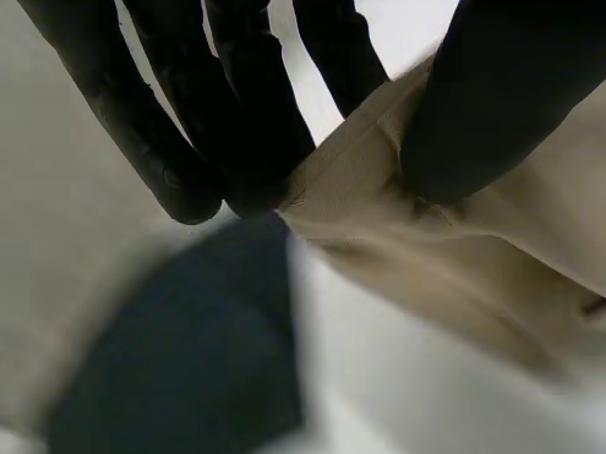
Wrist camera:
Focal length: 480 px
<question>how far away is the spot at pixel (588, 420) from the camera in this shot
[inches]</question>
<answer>Approximately 9.7 inches</answer>
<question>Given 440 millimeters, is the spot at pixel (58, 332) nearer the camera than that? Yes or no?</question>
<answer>No</answer>
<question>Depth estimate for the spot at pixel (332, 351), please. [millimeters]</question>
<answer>Approximately 365 millimeters</answer>
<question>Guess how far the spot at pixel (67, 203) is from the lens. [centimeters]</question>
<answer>Approximately 65.2 centimeters</answer>
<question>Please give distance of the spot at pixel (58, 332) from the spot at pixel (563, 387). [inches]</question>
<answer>Approximately 25.8 inches</answer>
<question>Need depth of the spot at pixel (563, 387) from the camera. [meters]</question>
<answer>Approximately 0.261 meters</answer>
